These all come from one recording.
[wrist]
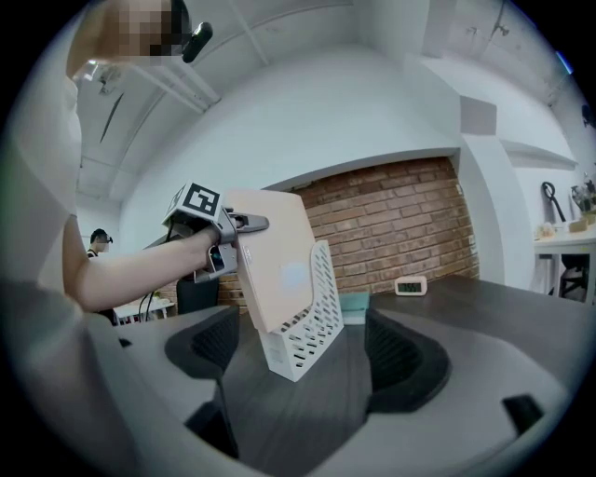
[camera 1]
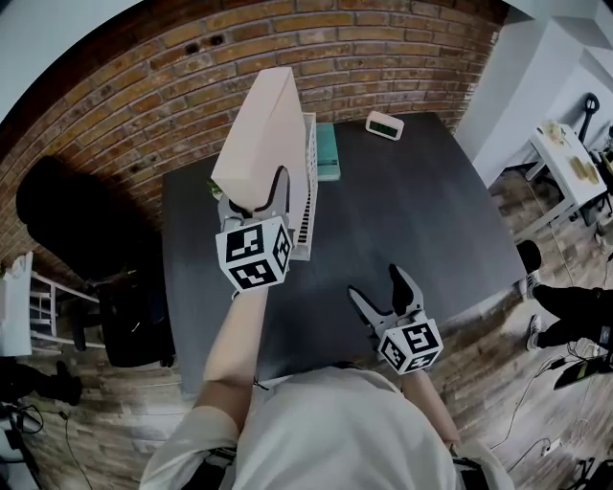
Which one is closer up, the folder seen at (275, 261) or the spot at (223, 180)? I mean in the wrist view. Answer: folder seen at (275, 261)
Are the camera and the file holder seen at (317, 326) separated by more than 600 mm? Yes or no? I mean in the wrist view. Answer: no
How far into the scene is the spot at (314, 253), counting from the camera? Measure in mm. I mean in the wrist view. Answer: 389
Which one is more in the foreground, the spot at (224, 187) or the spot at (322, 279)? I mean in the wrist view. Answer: spot at (322, 279)
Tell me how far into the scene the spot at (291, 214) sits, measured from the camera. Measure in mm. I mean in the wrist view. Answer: 387
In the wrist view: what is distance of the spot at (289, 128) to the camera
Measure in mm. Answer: 711
